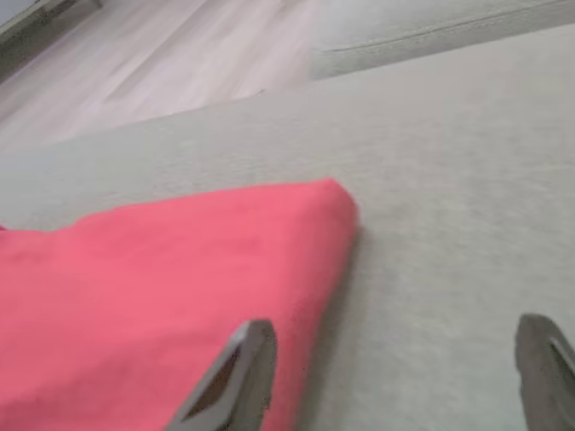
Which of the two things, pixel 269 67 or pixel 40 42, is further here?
pixel 40 42

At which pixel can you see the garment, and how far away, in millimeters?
(11, 373), 172 millimeters

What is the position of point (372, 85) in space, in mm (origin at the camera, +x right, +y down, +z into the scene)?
(46, -70, 329)

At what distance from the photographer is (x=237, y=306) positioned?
161 mm

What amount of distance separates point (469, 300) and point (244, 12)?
2.051 metres

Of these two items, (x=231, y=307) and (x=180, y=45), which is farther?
(x=180, y=45)

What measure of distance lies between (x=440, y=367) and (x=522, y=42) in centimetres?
22.3

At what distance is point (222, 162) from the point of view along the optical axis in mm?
309

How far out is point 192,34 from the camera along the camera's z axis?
6.847 feet

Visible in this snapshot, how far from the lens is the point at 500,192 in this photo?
0.200 m

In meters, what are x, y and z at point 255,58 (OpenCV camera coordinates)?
(-0.077, -0.409, 1.664)

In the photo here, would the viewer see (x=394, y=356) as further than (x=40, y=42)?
No

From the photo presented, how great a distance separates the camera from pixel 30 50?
2855 mm

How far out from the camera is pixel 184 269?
18.4cm

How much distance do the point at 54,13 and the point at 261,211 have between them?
3.394 meters

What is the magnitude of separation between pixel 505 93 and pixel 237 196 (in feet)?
0.440

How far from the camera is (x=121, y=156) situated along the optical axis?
37.9 centimetres

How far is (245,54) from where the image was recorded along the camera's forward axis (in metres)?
1.728
